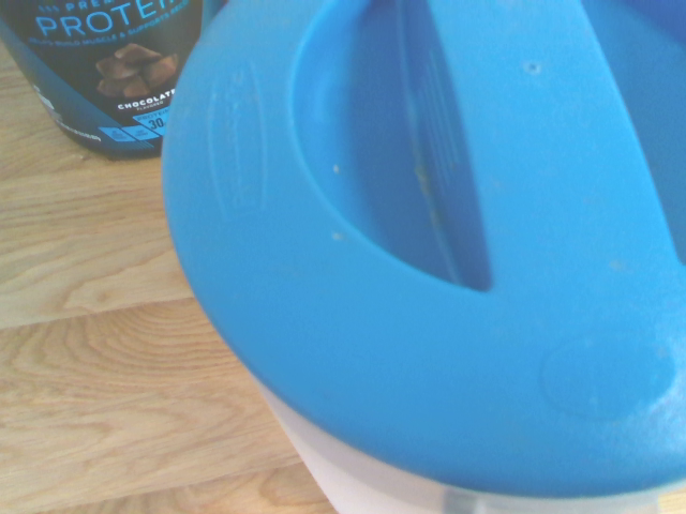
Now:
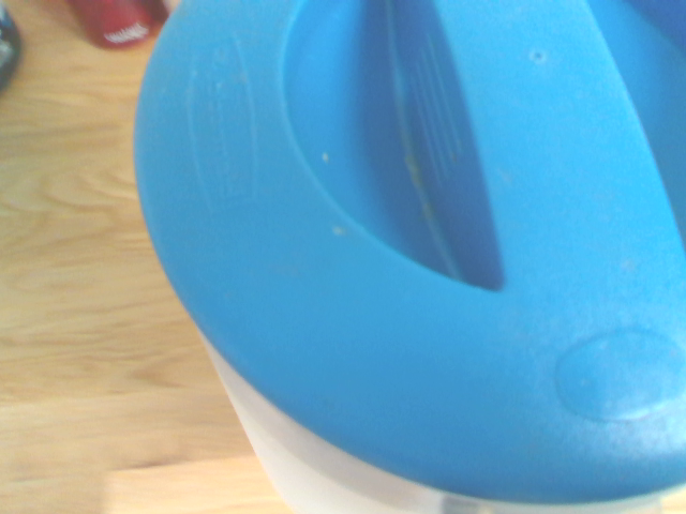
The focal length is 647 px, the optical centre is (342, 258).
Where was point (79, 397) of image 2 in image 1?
out of view
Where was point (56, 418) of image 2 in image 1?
out of view
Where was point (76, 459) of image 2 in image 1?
out of view
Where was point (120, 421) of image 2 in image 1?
out of view
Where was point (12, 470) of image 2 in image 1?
out of view
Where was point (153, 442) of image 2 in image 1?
out of view
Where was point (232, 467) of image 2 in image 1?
out of view
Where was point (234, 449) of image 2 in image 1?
out of view
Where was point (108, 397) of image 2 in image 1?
out of view
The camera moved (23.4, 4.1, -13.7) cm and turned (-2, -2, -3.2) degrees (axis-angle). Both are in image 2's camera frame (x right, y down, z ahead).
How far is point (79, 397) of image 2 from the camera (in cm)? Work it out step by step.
Match in image 1: out of view, so can't triangulate
Estimated depth ≈ 43.7 cm
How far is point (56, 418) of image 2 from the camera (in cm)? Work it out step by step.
Match in image 1: out of view, so can't triangulate
Estimated depth ≈ 43.1 cm
